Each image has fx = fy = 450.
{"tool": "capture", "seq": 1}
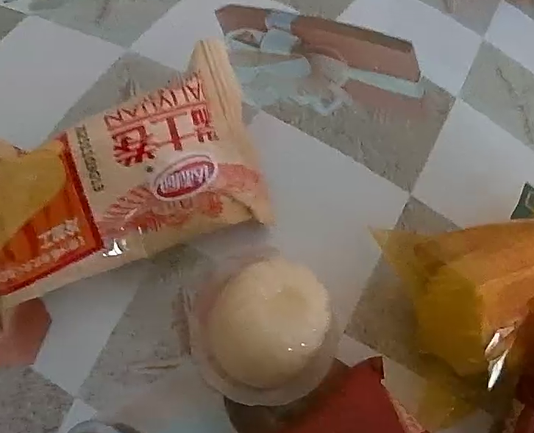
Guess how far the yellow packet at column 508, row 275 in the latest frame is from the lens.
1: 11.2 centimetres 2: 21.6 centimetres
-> 1
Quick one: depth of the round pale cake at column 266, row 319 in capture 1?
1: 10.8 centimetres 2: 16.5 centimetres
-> 1
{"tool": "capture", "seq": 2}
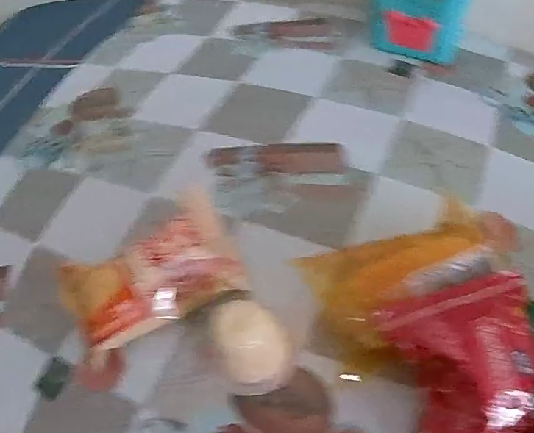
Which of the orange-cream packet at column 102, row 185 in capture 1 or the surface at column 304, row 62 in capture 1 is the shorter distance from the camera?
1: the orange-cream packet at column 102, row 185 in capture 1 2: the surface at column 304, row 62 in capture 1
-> 1
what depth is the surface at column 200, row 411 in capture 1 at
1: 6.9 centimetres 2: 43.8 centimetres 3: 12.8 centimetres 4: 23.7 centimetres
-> 3
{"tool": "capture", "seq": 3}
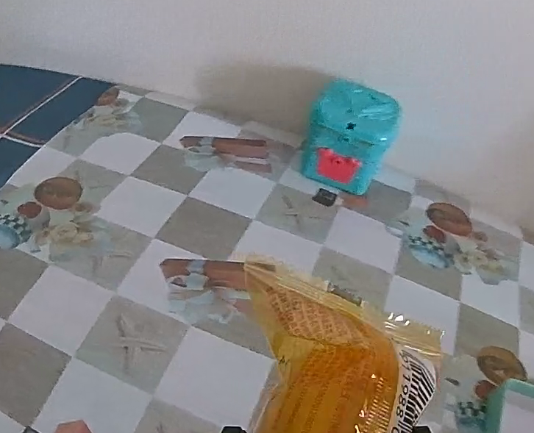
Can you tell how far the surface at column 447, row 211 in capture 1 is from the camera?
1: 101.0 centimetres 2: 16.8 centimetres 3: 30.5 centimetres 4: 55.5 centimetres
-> 2
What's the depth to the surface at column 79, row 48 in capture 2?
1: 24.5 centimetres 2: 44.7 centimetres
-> 2
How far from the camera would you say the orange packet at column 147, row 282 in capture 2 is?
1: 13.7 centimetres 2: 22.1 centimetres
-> 2
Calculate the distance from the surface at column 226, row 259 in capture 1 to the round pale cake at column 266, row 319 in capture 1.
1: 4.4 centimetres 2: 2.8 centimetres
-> 1
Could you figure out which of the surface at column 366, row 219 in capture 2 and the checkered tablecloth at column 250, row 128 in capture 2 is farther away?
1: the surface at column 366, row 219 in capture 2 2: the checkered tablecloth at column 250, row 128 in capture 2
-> 2
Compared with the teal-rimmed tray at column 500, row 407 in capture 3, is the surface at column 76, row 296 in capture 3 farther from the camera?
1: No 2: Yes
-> 2
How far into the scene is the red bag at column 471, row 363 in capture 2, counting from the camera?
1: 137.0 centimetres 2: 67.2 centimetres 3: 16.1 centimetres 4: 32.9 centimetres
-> 3
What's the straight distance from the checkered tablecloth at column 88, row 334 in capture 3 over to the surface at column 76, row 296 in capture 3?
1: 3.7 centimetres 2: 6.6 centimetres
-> 1
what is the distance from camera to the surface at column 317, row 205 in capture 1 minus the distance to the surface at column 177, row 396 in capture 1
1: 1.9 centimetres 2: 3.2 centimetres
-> 2
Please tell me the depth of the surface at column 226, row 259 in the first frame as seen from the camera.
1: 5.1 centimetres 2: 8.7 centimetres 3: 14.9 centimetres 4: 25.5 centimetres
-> 3
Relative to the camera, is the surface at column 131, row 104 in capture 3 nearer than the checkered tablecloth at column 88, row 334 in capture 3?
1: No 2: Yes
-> 1
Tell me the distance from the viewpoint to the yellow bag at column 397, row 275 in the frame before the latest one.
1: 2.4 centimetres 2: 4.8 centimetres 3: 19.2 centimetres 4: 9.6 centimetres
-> 3
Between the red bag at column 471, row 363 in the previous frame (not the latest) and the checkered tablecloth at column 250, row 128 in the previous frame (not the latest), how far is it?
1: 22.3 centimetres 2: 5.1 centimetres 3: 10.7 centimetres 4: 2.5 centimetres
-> 1
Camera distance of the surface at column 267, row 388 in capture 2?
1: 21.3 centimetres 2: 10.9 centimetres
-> 1
